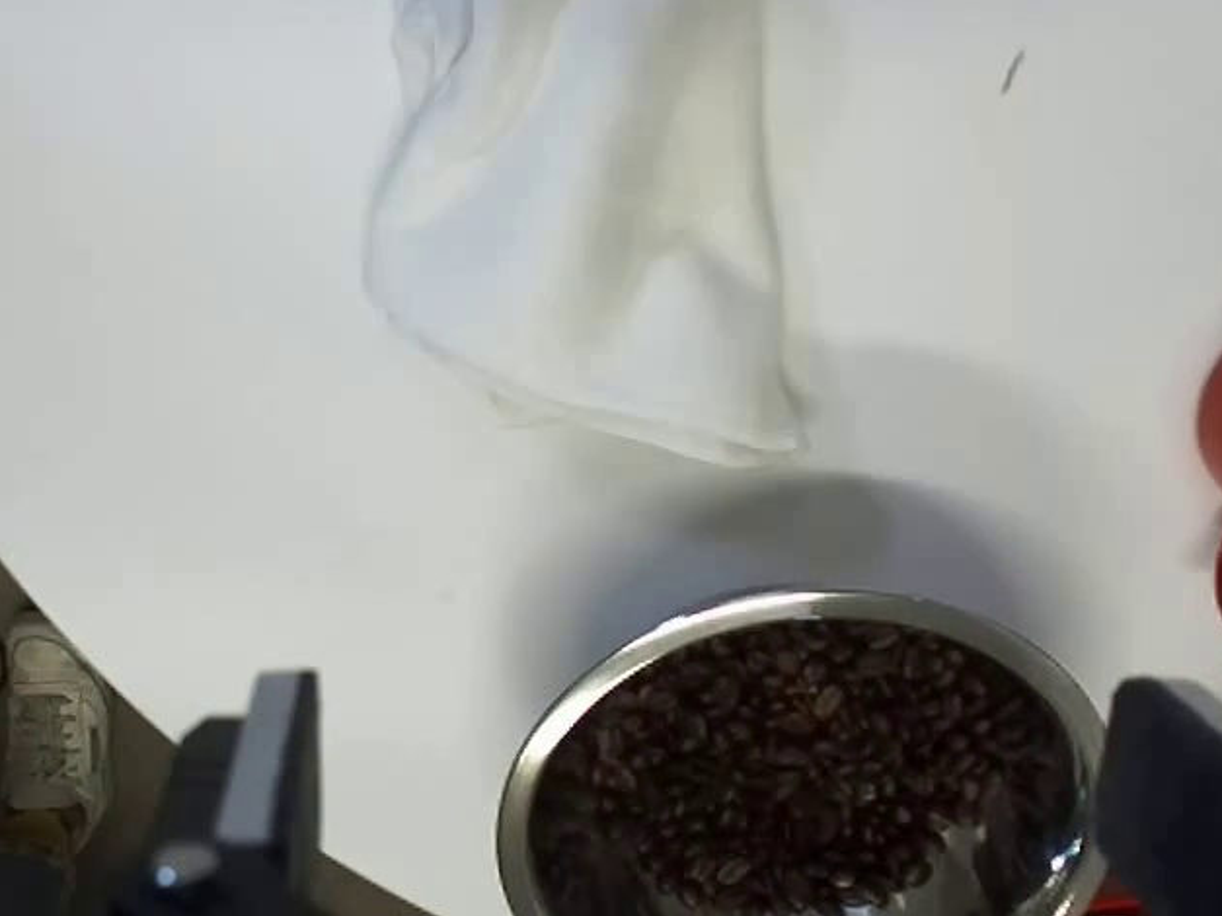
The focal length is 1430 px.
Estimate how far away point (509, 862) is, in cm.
51.5
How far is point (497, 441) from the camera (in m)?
0.50
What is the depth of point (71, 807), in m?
1.57
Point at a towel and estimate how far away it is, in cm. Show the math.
Pixel: (568, 223)
Edge pixels: (381, 183), (765, 148)
Span in the image = √((765 - 381)² + (183 - 148)²) = 386 px
True span ≈ 11.9 cm
Distance = focal length · true span / span in the image = 1430 · 11.9 / 386 = 44.1 cm
